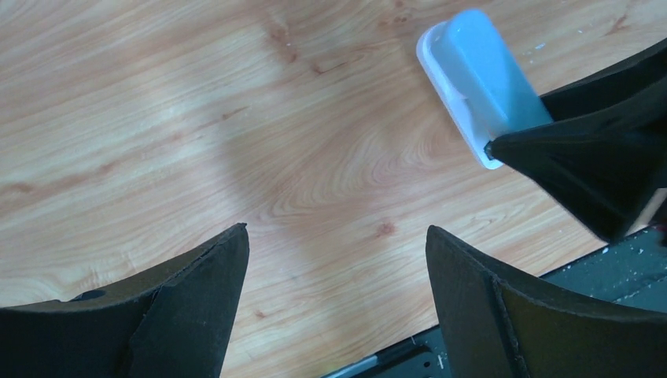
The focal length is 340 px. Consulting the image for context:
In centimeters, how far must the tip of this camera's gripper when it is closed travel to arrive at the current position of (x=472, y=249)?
5.8

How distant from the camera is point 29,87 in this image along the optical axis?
22.3 centimetres

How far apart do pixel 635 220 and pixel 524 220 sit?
0.574 ft

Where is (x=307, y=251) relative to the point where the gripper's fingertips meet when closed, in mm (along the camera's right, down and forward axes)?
(-26, 33, 138)

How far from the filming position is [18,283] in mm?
253

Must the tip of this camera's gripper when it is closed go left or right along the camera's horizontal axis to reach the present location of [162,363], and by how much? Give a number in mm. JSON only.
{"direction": "left", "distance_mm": 38}

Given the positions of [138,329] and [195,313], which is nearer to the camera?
[138,329]

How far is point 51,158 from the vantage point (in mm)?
236

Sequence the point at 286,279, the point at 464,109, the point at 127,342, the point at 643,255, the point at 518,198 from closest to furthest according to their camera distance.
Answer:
1. the point at 127,342
2. the point at 464,109
3. the point at 286,279
4. the point at 518,198
5. the point at 643,255

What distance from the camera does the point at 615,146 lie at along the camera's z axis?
5.21 inches

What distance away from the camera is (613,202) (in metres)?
0.154

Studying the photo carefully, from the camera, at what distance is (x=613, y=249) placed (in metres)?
0.343

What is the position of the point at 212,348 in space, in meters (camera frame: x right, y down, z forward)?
(-0.040, 0.049, 0.106)

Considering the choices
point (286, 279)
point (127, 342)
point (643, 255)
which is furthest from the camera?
point (643, 255)

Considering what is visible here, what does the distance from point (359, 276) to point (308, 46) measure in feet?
0.635

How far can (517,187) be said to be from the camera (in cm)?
30.8

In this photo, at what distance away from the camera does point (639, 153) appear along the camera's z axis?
12.8 cm

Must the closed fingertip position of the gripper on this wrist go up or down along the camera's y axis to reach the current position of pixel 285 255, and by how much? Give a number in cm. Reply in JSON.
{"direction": "down", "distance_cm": 3.5}

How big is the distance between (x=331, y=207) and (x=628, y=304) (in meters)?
0.340

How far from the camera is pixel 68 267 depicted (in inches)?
10.08

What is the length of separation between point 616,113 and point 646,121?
12mm

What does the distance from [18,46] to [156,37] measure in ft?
0.273

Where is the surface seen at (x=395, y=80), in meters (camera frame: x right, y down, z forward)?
(0.043, -0.087, 0.265)

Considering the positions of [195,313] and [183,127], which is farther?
[183,127]

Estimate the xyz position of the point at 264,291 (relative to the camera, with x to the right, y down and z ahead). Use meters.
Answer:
(-0.064, 0.085, 0.290)

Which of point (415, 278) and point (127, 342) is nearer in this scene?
point (127, 342)

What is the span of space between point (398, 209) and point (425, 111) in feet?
0.277
